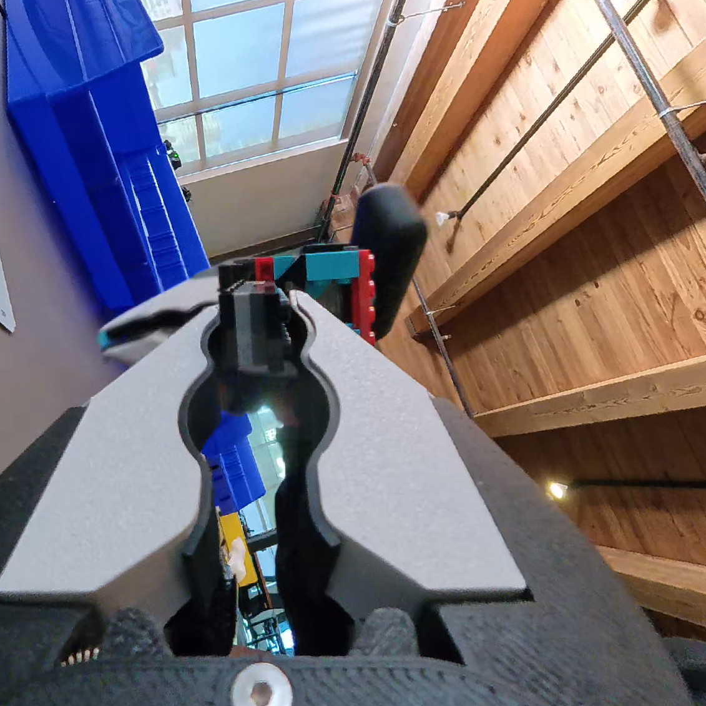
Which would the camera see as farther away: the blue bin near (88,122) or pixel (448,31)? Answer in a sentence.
Seen from the camera, of the blue bin near (88,122) and pixel (448,31) the further one is pixel (448,31).
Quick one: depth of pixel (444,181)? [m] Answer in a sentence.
Seen from the camera, pixel (444,181) lies at a depth of 4.8 m.
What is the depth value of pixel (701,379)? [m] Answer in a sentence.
The estimated depth of pixel (701,379) from the camera is 2.8 m.
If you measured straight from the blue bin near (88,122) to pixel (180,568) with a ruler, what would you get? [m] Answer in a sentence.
From the blue bin near (88,122) to pixel (180,568) it is 0.3 m.
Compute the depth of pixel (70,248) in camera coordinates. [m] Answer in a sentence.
The camera sees pixel (70,248) at a depth of 0.3 m.
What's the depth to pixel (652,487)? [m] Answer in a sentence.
Along the camera's viewing axis, pixel (652,487) is 3.7 m out.
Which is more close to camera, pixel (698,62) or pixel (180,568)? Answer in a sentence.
Comparing pixel (698,62) and pixel (180,568), the smaller distance from the camera belongs to pixel (180,568).
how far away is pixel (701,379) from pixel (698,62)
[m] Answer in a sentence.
A string stretched from pixel (698,62) to pixel (701,379) would measure 1.4 m.
